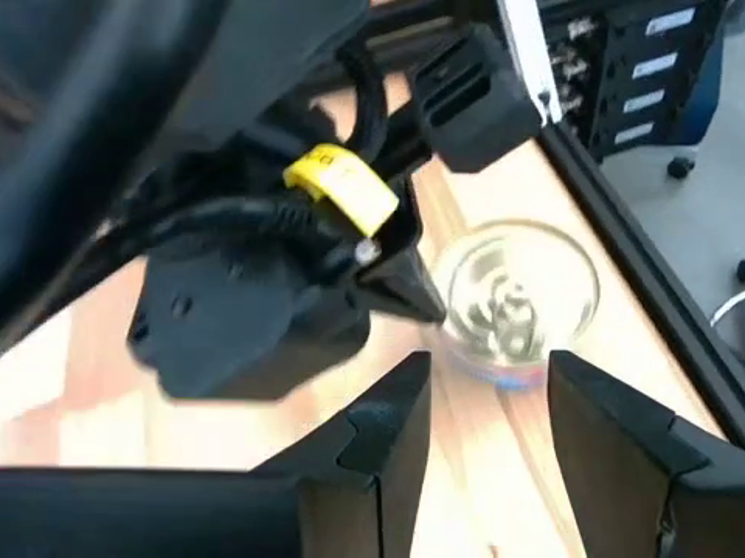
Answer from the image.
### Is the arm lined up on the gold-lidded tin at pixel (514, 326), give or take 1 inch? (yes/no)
no

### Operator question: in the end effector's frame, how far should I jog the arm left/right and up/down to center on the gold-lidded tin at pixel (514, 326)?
You'd move 0.9 inches right and 1.9 inches down.

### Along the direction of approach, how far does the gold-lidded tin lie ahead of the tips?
About 5.1 inches along the axis.

